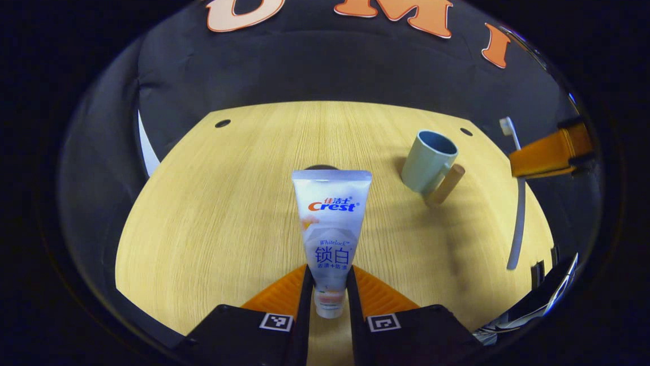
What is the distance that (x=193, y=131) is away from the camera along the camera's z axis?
47.0cm

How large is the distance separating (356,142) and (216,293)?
0.405m

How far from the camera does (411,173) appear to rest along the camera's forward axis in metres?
0.276

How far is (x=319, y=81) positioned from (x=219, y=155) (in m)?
0.403

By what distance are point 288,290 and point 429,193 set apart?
282mm

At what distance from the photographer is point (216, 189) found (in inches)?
11.61

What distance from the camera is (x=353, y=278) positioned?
117mm

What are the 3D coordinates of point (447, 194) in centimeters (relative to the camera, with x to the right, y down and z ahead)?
(19.1, 2.0, 23.5)

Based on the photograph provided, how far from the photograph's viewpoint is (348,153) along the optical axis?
13.90 inches

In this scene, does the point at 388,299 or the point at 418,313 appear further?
the point at 388,299

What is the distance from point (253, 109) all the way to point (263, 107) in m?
0.039

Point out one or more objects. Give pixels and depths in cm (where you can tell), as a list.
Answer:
- light wooden desktop (223, 209): 26.4 cm
- white toothpaste tube (331, 226): 9.8 cm
- dark round coaster (321, 167)
- toothbrush (520, 222)
- pale blue-green cup (427, 160): 23.5 cm

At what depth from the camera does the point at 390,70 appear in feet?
1.487

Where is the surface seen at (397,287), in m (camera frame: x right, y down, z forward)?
(0.089, 0.146, 0.175)

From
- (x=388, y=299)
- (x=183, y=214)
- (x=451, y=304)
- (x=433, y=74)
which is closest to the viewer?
(x=388, y=299)

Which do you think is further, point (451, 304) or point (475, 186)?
point (475, 186)

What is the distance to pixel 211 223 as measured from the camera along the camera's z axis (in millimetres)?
244

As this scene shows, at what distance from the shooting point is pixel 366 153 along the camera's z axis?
0.355 metres
